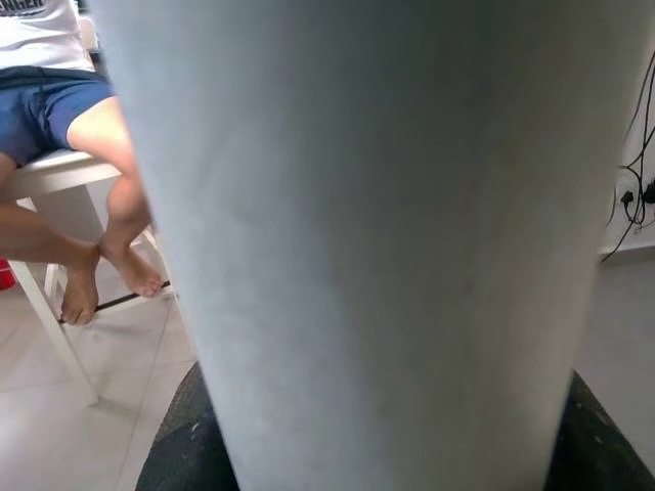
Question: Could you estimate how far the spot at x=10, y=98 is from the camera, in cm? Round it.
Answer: I'd say 84 cm.

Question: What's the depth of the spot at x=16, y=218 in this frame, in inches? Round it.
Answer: Depth: 34 in.

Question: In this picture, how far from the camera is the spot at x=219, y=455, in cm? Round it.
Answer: Somewhere near 7 cm.

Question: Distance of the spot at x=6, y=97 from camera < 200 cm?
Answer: yep

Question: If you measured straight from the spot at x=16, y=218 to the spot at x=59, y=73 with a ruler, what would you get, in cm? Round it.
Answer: Straight line: 32 cm.

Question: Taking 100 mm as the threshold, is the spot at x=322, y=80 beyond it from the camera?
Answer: nope

